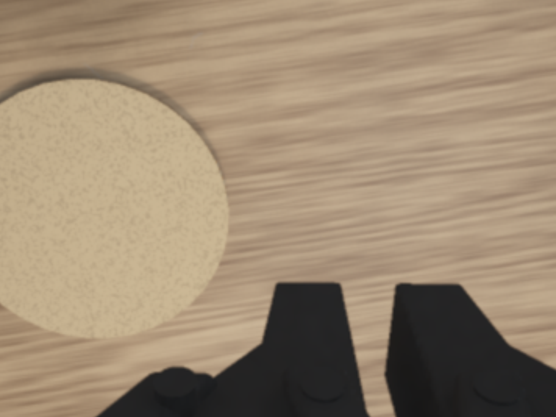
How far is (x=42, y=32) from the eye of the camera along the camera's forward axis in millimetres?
186

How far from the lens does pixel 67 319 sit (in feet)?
0.710

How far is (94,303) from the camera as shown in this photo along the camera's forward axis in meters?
0.215

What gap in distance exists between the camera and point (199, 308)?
0.225 m

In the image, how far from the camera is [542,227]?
22.7 cm

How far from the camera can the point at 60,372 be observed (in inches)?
8.98

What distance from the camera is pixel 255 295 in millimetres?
225

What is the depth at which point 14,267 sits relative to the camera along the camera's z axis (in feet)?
0.682
